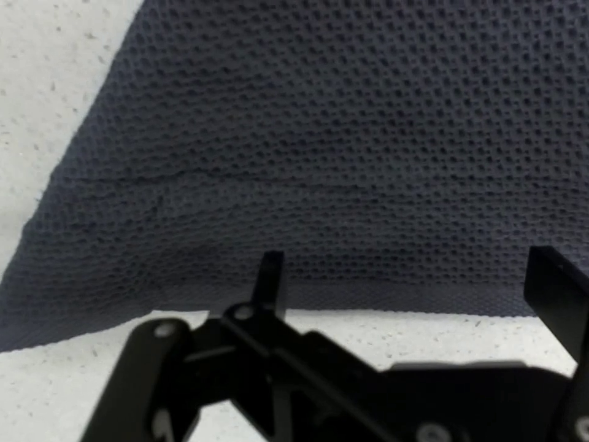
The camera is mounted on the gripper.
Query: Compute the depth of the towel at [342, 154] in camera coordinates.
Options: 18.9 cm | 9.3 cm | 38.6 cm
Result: 18.9 cm
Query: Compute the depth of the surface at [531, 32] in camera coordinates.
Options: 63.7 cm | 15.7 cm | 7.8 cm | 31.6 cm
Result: 15.7 cm
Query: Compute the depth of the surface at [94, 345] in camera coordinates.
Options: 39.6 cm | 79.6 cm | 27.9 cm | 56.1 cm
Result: 27.9 cm
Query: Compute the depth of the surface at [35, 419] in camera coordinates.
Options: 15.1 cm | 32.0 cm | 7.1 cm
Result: 32.0 cm
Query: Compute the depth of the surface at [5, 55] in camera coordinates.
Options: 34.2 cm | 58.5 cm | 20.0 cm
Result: 20.0 cm
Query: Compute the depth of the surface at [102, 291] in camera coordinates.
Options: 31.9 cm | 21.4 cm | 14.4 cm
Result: 21.4 cm
